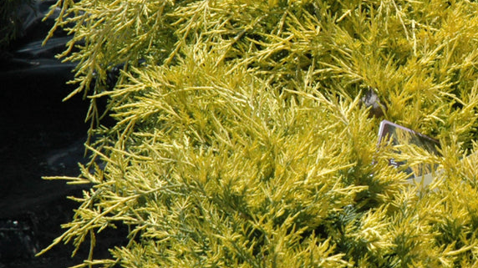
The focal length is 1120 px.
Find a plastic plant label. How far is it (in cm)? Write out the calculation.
Position in the image: (410, 139)
Edges: (383, 120), (434, 178)
Apparent size = √((434 - 383)² + (178 - 120)²) = 77 px
Physical size ≈ 9.6 cm
Depth = focal length × physical size / apparent size = 1120 × 9.6 / 77 = 139.6 cm
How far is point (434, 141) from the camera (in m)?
1.447
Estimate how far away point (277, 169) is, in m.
1.262
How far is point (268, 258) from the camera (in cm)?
120.9
